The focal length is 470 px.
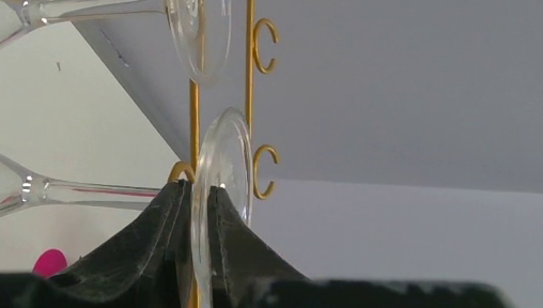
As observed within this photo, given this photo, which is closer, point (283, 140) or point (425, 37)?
point (425, 37)

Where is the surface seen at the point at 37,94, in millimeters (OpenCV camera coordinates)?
(-296, -75, 553)

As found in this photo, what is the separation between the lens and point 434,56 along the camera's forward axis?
675 millimetres

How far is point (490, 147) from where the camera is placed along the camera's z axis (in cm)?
88.6

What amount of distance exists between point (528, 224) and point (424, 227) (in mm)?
197

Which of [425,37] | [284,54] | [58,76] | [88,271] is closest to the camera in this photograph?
[88,271]

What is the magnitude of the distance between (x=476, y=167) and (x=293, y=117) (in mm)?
383

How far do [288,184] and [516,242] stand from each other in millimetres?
483

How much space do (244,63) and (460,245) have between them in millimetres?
611

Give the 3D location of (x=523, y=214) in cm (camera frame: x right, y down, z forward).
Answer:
(51.1, 12.3, 101.9)

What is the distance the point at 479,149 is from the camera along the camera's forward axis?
89.5 centimetres

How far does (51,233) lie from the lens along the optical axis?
23.28 inches

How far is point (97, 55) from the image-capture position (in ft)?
2.251

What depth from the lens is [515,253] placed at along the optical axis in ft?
3.249

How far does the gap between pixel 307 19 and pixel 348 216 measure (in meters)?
0.563

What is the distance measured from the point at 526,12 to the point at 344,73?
24.3 centimetres

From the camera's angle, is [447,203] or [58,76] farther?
[447,203]

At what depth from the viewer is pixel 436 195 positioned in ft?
3.492

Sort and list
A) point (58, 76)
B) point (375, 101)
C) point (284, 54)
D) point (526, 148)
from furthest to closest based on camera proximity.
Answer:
1. point (526, 148)
2. point (375, 101)
3. point (284, 54)
4. point (58, 76)

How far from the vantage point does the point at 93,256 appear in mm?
84

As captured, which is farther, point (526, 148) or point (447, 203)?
point (447, 203)

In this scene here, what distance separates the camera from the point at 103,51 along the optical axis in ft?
2.289

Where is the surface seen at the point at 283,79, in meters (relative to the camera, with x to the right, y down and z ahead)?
(0.018, -0.121, 0.758)
